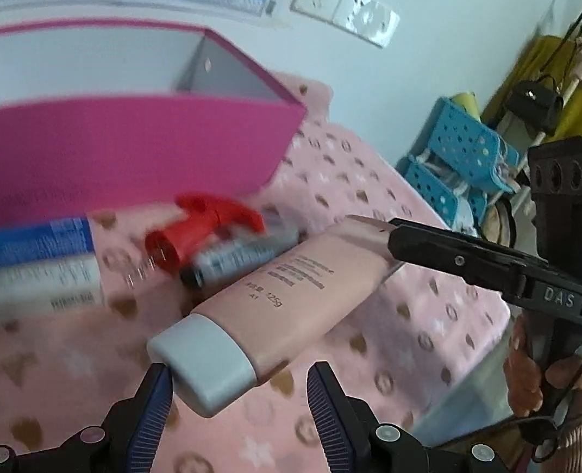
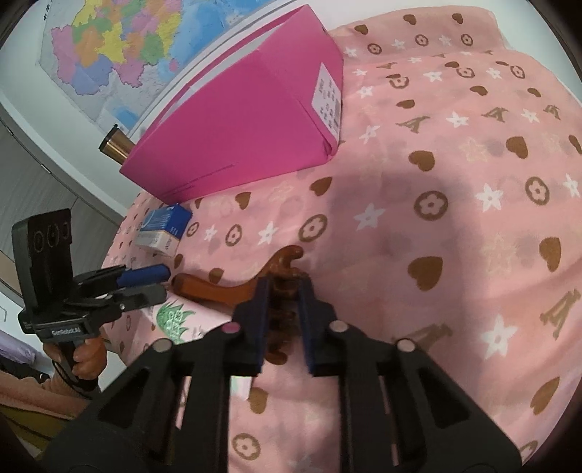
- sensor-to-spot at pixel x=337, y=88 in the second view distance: 7.7 inches.
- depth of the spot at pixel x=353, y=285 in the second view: 4.4 inches.
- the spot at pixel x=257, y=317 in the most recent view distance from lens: 3.4 inches.
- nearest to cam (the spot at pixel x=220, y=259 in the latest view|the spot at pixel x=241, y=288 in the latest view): The spot at pixel x=241, y=288 in the latest view.
